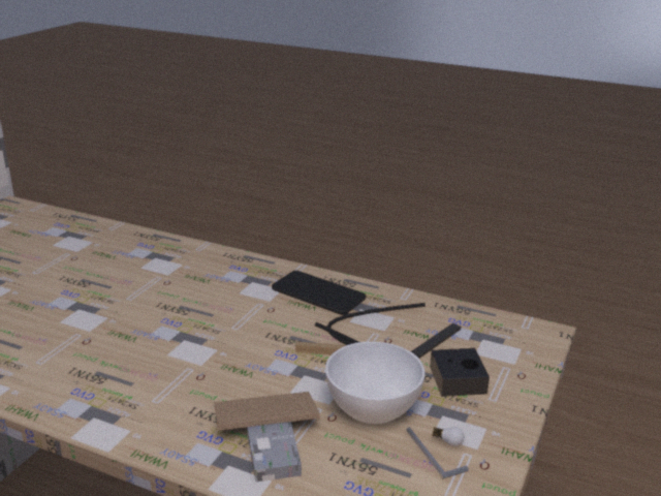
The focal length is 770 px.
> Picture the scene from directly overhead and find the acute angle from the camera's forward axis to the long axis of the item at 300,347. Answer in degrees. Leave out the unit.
84
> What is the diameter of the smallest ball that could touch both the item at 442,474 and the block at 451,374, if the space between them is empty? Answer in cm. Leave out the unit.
8.0
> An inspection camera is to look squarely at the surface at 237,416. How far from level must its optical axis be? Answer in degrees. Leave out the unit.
74
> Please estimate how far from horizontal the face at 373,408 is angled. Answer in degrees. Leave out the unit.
78
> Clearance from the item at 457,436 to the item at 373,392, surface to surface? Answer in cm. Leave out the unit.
3.7
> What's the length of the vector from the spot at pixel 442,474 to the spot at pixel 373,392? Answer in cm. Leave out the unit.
16.0
